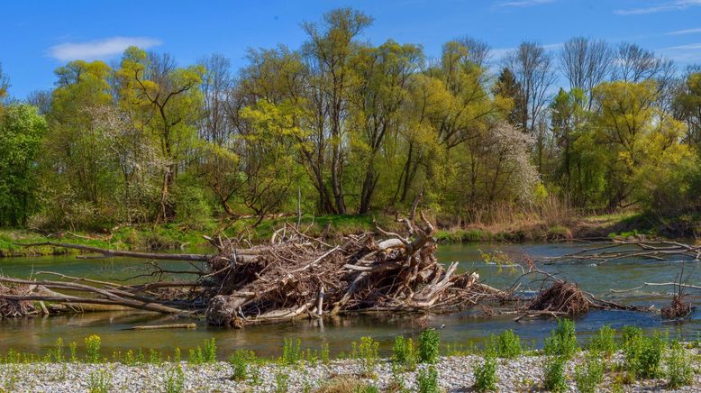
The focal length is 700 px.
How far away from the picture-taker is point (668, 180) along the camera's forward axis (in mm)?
40781

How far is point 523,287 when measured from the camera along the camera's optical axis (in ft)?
69.8

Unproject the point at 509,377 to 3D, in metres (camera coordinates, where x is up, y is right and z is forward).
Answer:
(-2.54, 2.24, 9.84)

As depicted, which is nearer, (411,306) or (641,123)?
(411,306)

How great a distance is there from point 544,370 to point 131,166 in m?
42.4

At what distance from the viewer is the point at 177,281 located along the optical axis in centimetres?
1930

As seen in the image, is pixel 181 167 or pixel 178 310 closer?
pixel 178 310

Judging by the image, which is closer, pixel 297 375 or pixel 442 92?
pixel 297 375

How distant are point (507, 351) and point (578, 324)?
15.0ft

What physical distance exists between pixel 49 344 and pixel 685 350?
39.5ft

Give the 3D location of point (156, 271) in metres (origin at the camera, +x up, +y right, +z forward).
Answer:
(-2.10, -5.43, 19.58)

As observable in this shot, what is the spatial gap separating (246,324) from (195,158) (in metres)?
38.3

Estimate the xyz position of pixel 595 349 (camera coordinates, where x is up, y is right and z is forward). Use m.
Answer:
(-2.43, 3.89, 11.12)

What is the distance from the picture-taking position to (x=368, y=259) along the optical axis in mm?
18375

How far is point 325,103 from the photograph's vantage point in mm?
51906

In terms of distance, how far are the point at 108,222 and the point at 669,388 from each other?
4348 cm

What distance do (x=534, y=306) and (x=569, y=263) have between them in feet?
36.0

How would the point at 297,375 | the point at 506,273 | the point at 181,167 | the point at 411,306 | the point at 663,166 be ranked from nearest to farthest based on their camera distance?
the point at 297,375, the point at 411,306, the point at 506,273, the point at 663,166, the point at 181,167

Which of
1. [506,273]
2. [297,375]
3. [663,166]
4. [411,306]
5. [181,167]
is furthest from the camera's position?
[181,167]

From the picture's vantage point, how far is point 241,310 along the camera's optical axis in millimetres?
16406

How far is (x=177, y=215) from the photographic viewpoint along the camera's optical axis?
162 feet

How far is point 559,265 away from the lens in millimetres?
26203

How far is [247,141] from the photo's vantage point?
54156 mm
